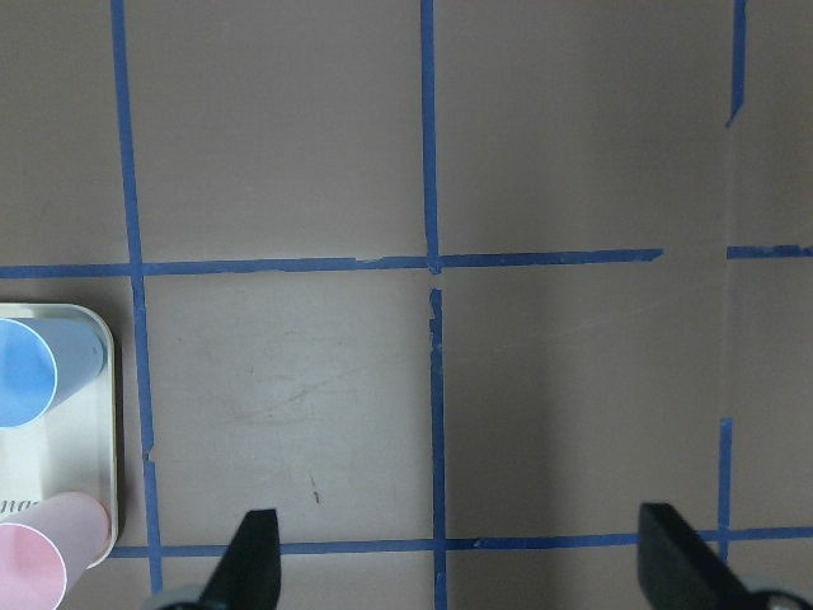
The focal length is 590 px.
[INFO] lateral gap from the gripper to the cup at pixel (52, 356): 26 centimetres to the left
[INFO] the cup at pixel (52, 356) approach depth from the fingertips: 24 centimetres
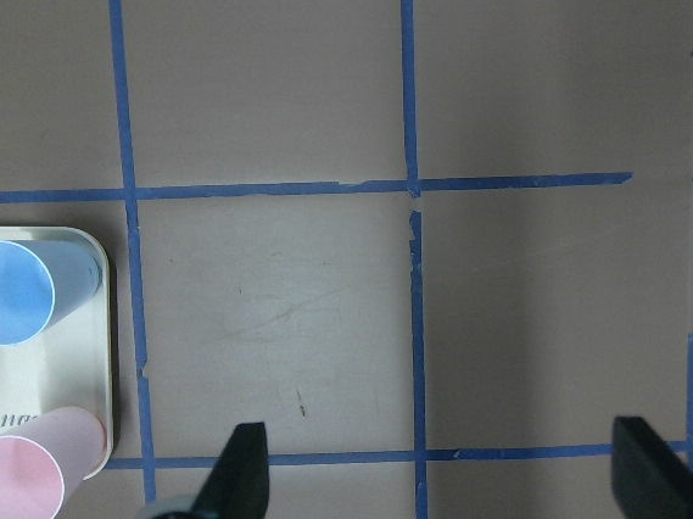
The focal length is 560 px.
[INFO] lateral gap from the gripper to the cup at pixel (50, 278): 26 centimetres to the left
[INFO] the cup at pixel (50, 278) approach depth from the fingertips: 24 centimetres
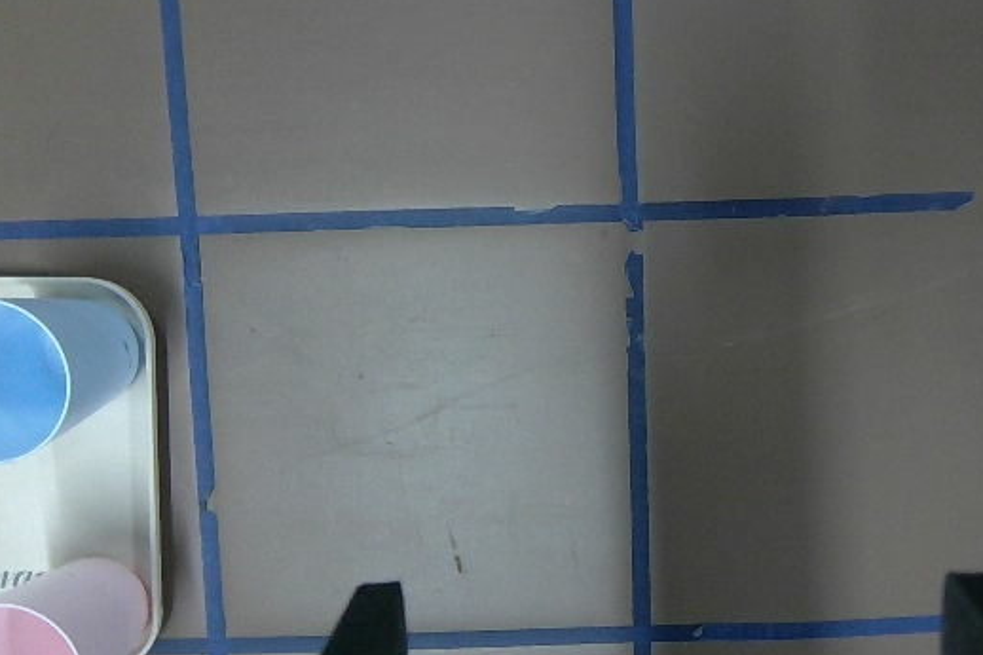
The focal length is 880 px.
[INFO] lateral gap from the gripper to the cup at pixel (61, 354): 26 centimetres to the left
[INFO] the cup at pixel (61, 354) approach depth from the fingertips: 24 centimetres
